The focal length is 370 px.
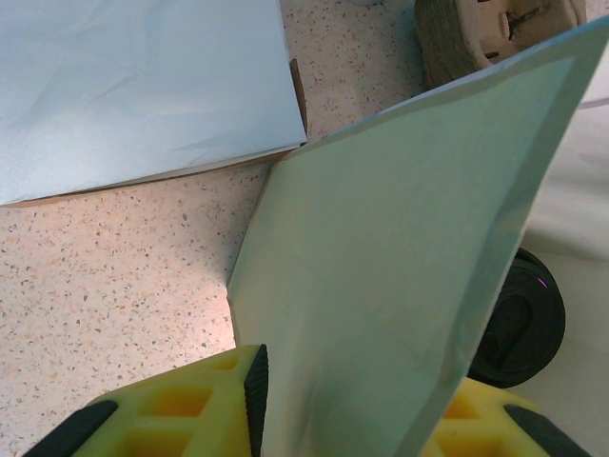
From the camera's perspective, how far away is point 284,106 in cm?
25.0

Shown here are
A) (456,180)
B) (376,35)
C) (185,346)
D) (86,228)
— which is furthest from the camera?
(376,35)

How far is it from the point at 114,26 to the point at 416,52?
9.82 inches

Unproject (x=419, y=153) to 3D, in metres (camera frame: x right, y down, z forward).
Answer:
(0.026, -0.017, 0.084)

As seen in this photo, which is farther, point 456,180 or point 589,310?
point 589,310

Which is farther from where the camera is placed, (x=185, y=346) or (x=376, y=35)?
(x=376, y=35)

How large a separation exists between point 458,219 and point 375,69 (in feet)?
0.989

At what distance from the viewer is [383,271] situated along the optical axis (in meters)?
0.080

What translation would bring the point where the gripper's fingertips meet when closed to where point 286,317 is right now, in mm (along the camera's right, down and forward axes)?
(-7, -3, 38)

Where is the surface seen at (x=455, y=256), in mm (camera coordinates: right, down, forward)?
(25, 5, 61)

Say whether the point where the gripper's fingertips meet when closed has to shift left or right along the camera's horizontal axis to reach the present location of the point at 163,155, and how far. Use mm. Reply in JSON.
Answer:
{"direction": "left", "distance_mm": 90}

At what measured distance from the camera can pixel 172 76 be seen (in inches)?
9.10

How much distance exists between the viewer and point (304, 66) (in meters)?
0.312

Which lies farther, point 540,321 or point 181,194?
point 181,194

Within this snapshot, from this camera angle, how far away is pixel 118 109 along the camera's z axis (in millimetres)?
225

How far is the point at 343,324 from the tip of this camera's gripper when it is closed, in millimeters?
14

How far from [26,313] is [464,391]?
311 millimetres

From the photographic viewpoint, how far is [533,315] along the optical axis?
0.711 feet

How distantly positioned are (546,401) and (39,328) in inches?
13.67

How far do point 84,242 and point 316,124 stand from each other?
0.676 ft

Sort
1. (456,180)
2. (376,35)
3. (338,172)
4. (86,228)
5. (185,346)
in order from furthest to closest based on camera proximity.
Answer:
(376,35), (185,346), (86,228), (338,172), (456,180)

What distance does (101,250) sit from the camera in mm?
279

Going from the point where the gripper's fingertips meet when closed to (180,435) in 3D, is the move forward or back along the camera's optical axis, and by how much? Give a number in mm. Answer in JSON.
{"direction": "back", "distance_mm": 37}

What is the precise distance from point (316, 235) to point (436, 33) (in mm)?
223

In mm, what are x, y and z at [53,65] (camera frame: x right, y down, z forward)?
(-147, -96, 215)

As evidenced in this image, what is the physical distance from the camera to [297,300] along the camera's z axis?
0.128m

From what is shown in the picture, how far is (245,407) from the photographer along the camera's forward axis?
0.221ft
